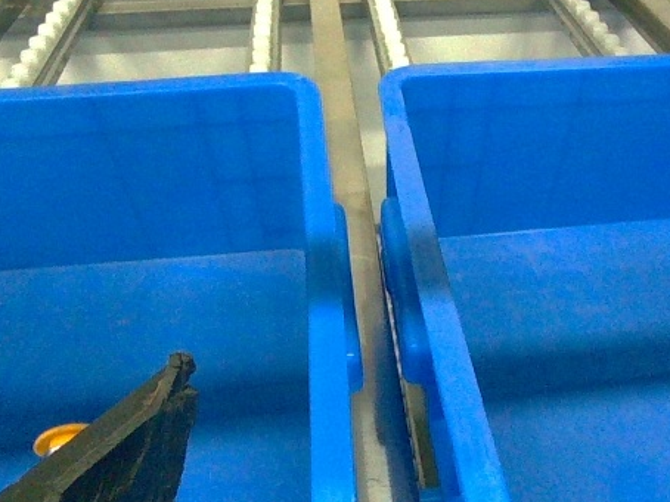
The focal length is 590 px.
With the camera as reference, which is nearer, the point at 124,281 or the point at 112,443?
the point at 112,443

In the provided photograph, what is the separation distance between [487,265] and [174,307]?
0.26 metres

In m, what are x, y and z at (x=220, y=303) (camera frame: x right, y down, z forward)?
(-0.089, 0.041, 0.476)

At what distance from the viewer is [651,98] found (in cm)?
42.0

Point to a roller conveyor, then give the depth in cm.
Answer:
(269,8), 92.3 cm

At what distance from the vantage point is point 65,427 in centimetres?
37.5

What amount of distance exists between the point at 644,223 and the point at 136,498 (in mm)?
533

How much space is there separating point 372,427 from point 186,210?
0.22 m

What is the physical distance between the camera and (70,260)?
0.50 m

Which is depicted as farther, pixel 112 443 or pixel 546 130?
pixel 546 130

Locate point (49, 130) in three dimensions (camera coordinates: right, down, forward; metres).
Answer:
(-0.188, -0.080, 0.407)

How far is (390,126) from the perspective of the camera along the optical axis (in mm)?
357

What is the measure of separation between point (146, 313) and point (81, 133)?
0.474 feet

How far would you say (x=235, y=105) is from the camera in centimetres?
40.2

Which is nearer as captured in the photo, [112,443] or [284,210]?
[112,443]

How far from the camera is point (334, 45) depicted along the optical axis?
30.29 inches

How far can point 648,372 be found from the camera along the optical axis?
421 millimetres

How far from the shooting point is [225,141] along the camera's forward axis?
1.382ft
